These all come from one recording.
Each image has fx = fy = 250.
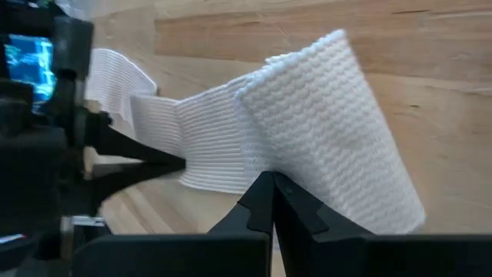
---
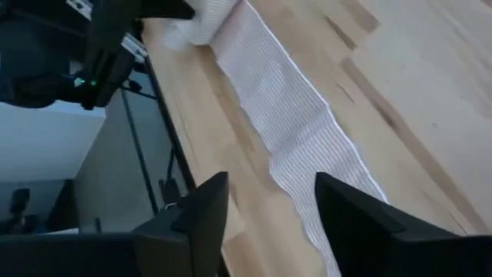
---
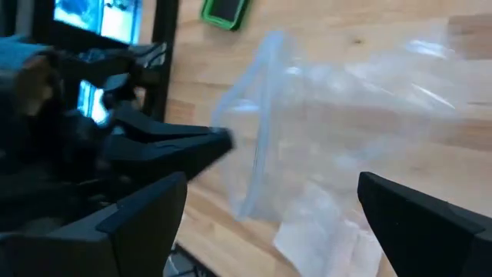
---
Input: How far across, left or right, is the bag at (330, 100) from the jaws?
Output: Should be 101 mm to the right.
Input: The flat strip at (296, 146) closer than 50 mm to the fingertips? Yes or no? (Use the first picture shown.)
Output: Yes
